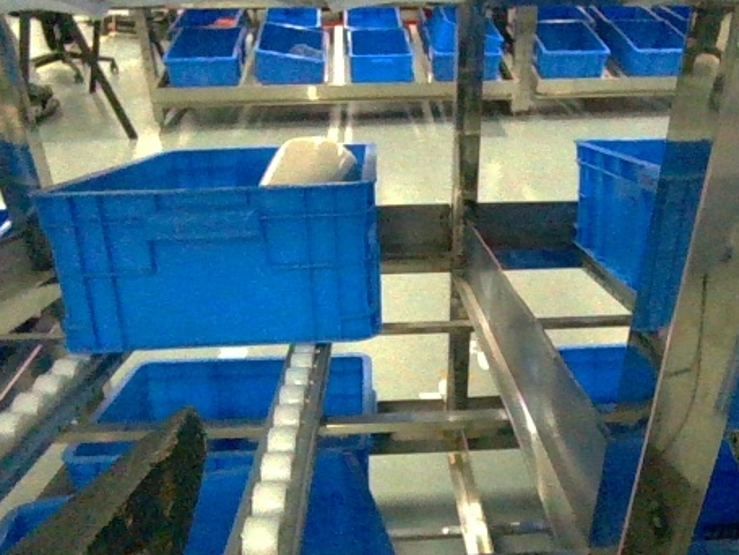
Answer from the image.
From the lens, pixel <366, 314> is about 65.5 cm away.
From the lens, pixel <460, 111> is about 94.4 cm away.
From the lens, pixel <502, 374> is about 68.0 cm away.
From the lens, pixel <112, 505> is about 7.8 cm away.
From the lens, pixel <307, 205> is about 61.4 cm away.
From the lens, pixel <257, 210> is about 61.4 cm away.
